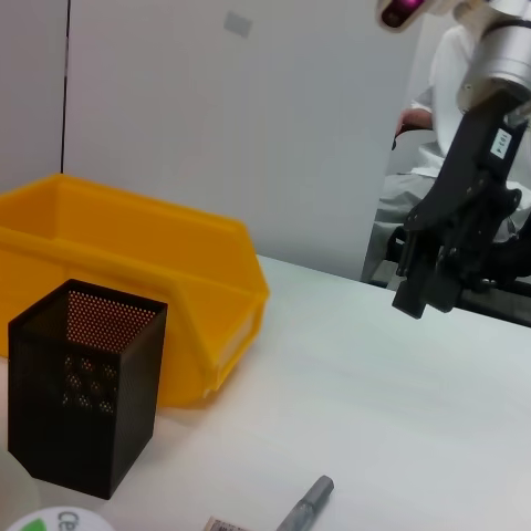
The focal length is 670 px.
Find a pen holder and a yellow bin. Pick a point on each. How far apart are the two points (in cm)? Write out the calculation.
Pen holder: at (86, 345), depth ≈ 38.5 cm
Yellow bin: at (64, 227), depth ≈ 61.9 cm
Gap across the image ≈ 12.0 cm
Depth gap = 61.9 - 38.5 = 23.4 cm
Distance = √(gap across the image² + depth gap²) = √(12.0² + 23.4²) = 26.3 cm
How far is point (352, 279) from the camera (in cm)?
87.0
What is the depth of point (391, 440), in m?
0.53
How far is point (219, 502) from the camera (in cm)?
44.1
